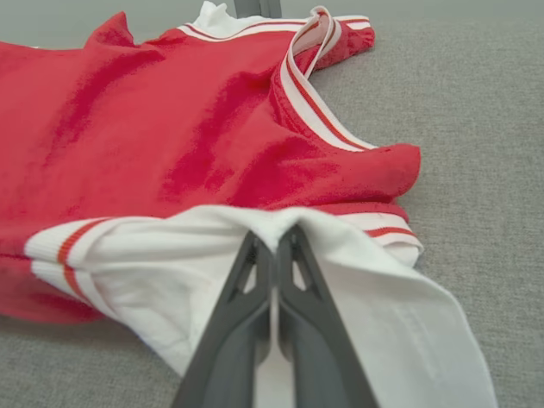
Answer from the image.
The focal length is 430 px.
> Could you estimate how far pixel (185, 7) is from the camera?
68.4 cm
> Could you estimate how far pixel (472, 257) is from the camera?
18.2 cm
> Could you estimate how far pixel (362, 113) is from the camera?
25.5 cm
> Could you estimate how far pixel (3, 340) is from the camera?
18.4 cm
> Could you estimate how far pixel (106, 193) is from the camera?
22.9 cm
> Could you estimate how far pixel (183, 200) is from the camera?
21.7 cm
